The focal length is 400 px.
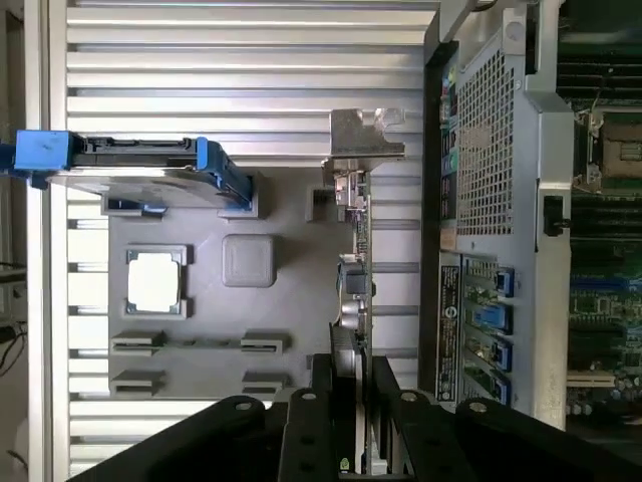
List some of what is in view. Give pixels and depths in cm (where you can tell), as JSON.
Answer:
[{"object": "open computer case", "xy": [492, 201], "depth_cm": 24.2}, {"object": "upright hard drive", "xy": [140, 165], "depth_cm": 20.3}, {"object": "grey tray", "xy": [291, 301], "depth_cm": 35.5}, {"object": "gpu", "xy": [357, 263]}]

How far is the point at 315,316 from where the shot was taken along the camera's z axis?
35.5 centimetres

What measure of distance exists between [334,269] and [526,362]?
18.6 centimetres

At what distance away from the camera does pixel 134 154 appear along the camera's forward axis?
0.203 m

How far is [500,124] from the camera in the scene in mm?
232

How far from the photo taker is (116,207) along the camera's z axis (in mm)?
320

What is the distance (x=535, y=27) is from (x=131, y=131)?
1.065 feet

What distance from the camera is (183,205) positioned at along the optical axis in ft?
1.091

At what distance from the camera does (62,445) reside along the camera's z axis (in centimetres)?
36.2

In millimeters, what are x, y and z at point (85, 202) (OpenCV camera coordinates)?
(-215, -40, 359)

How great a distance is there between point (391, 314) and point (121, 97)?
0.317 metres

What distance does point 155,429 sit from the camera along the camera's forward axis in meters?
0.362

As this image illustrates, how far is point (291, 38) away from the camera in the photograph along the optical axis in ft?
1.171

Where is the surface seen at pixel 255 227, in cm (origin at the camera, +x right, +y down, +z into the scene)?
(-5.8, -1.6, 35.4)

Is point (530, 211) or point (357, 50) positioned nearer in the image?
point (530, 211)

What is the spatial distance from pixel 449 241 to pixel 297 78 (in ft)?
0.651

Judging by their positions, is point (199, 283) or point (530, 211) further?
point (199, 283)
